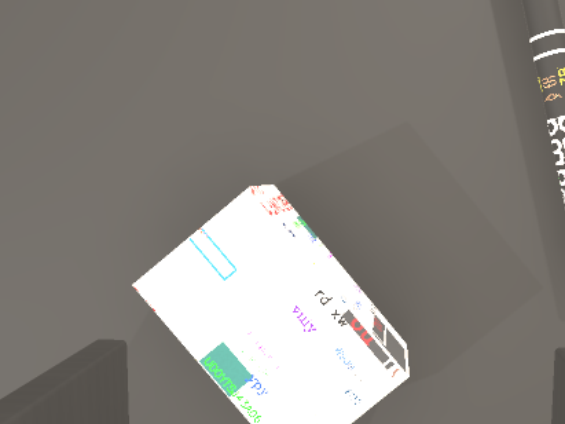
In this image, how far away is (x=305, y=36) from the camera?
0.195m

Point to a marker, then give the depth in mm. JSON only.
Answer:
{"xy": [561, 105], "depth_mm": 165}

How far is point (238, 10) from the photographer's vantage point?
0.654 feet

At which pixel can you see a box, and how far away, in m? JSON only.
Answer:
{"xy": [277, 324], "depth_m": 0.169}

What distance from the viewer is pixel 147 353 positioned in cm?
21.6

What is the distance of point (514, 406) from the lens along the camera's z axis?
0.614 ft

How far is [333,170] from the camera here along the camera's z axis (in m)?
0.196

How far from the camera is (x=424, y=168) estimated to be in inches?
7.42

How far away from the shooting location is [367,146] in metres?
0.192
